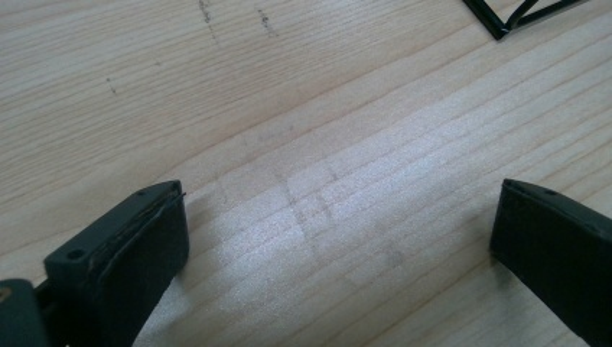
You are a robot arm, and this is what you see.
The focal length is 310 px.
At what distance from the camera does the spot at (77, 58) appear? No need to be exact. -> Around 124 mm
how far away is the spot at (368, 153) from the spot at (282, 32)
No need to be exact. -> Around 62 mm
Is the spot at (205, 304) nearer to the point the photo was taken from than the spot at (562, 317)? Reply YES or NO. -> NO
